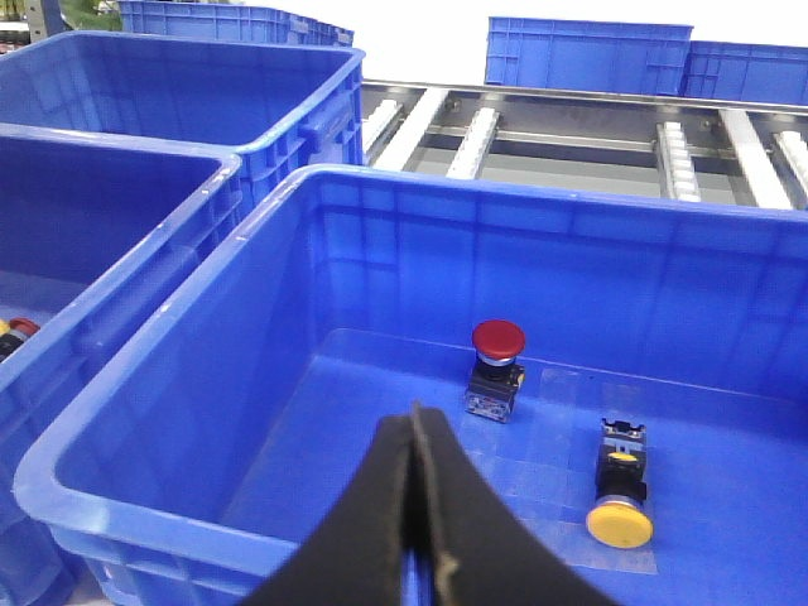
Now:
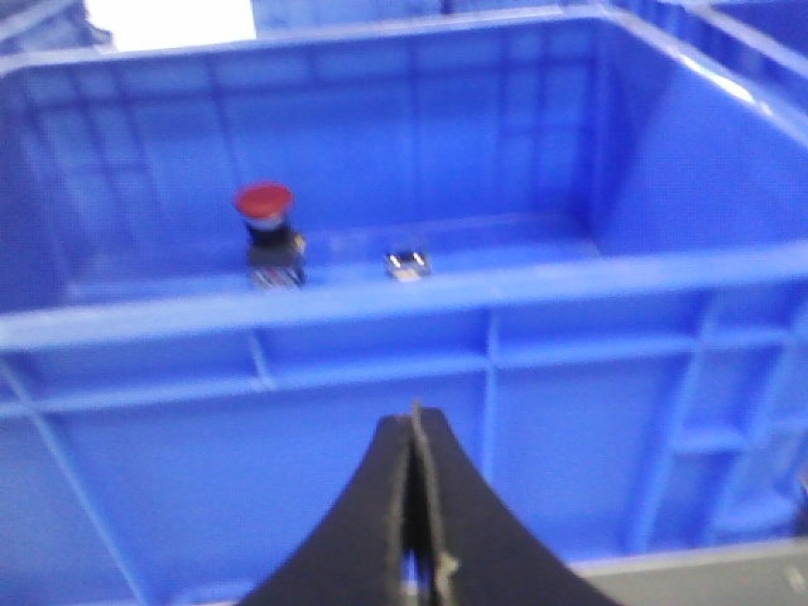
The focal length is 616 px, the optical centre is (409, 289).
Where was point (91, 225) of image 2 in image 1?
[337, 302]
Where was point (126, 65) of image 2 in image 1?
[409, 186]
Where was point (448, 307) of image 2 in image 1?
out of view
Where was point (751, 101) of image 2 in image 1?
out of view
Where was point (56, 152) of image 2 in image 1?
[328, 241]
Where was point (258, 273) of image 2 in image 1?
[476, 398]
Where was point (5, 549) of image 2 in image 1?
out of view
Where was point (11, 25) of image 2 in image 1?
[309, 108]
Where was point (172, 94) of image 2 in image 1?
[439, 218]
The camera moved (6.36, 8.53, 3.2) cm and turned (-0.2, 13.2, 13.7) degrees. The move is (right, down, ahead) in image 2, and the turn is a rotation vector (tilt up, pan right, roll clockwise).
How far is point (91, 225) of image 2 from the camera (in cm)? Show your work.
In image 1: (337, 302)
Lens distortion: small
Corrected for the turn = (337, 302) rotated by (0.2, -13.2, -13.7) degrees = (193, 336)
Disparity in y = 336 - 225 = 111 px
Pixels from centre = 336 - 289 = 47 px
Depth = (focal length * move down - pixels from centre * move ahead) / disparity = (616 * 8.53 - 47 * 3.2) / 111 = (5254.48 - 150.4) / 111 = 5104.08 / 111 = 46.0 cm
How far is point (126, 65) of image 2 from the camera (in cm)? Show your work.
In image 1: (409, 186)
Lens distortion: small
Corrected for the turn = (409, 186) rotated by (0.2, -13.2, -13.7) degrees = (240, 201)
Disparity in y = 201 - 65 = 136 px
Pixels from centre = 201 - 289 = -88 px
Depth = (focal length * move down - pixels from centre * move ahead) / disparity = (616 * 8.53 - (-88) * 3.2) / 136 = (5254.48 - (-281.6)) / 136 = 5536.08 / 136 = 40.7 cm
